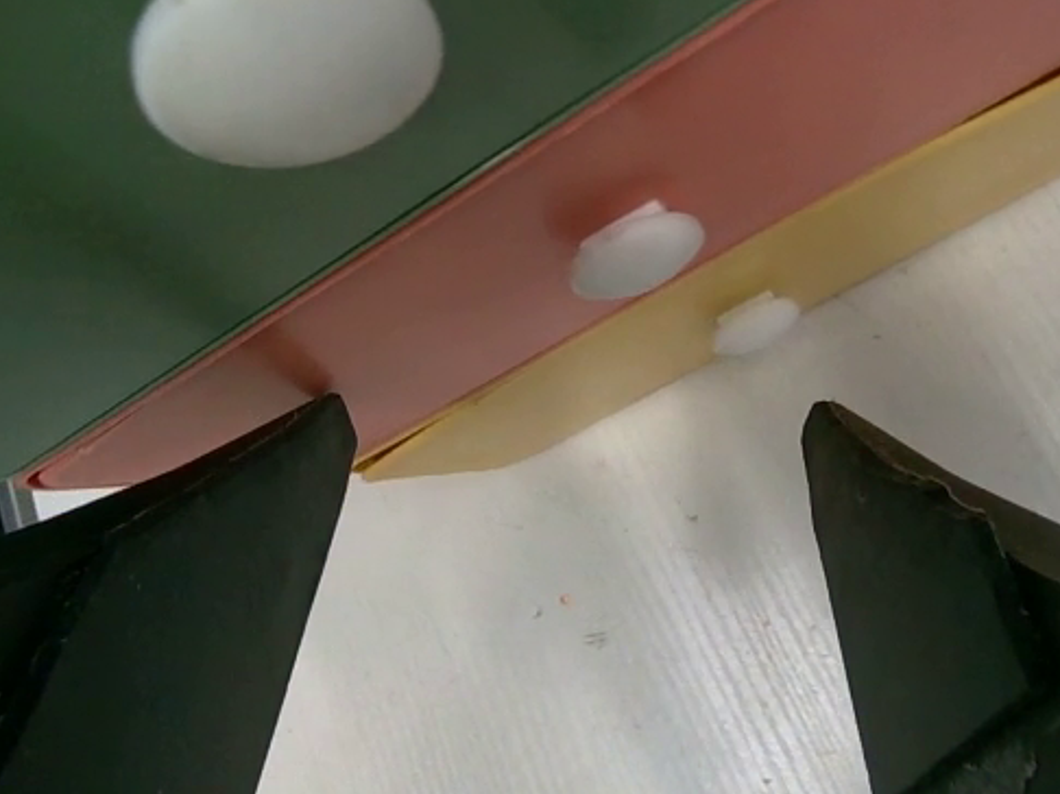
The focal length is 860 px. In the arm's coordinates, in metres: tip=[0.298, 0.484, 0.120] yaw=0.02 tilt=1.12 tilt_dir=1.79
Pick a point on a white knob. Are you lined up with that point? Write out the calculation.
White knob: at (278, 53)
Where the gripper would land if it went straight down: (718, 450)
Offset right in the picture ≈ 0.017 m (measured parallel to the ground, though from here the point appears left of the landing spot)
Offset up in the picture ≈ 0.019 m
Picture right, in the arm's axes = (cos(yaw), sin(yaw)) = (cos(0.02), sin(0.02)) = (1.000, 0.020)
Picture up, in the arm's axes = (-sin(yaw), cos(yaw)) = (-0.020, 1.000)
Move = offset right × picture right + offset up × picture up = 0.017 × (1.000, 0.020) + 0.019 × (-0.020, 1.000) = (0.017, 0.019) m
New position = tip + move = (0.298, 0.484) + (0.017, 0.019) = (0.315, 0.503) m
Distance to move = √(0.017² + 0.019²) = 0.025 m
Lined up (within 0.02 m)? 0.025 ≥ 0.02, so no
